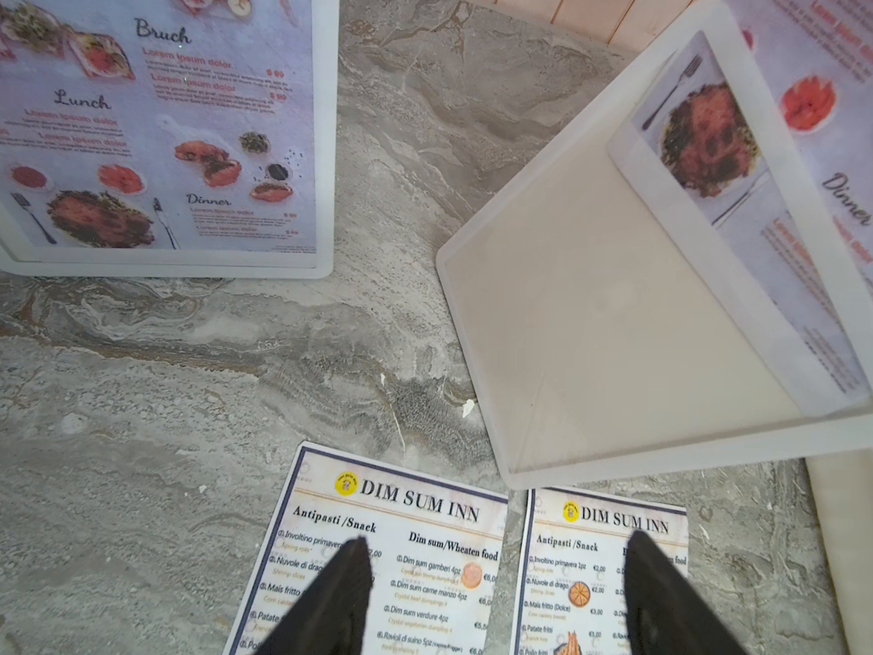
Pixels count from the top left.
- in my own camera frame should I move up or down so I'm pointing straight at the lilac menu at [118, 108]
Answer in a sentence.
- Move up in the image.
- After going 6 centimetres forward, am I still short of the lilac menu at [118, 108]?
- yes
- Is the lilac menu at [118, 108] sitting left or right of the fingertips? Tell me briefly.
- The lilac menu at [118, 108]? left.
